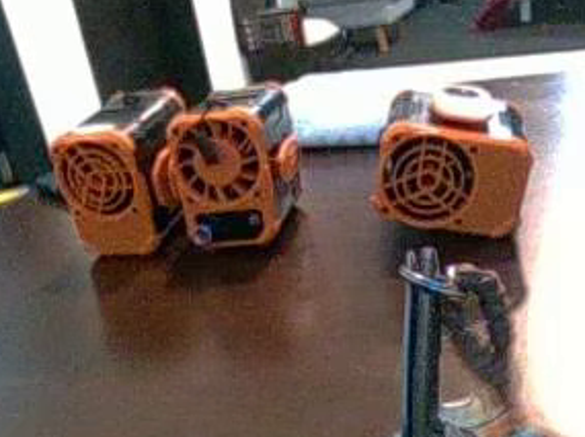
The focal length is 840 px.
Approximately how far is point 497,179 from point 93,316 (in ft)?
0.723

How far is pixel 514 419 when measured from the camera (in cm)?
29.3

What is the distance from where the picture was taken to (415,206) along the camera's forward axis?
0.444 m

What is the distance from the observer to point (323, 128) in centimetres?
61.2

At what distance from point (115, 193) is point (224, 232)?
67 mm

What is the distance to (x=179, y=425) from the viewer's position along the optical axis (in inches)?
12.83

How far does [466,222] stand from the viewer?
1.437 feet

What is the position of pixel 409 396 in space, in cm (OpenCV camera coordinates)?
(1.5, 2.3, 10.6)

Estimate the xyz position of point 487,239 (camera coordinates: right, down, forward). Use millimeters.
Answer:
(103, 11, 443)

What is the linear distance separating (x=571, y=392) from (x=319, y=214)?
0.233 metres

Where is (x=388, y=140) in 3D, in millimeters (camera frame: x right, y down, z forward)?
(49, -39, 434)

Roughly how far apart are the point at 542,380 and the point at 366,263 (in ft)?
0.456

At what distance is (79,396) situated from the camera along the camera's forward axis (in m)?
0.362

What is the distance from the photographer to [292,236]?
18.96 inches

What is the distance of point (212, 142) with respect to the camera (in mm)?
464

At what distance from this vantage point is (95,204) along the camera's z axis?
19.39 inches
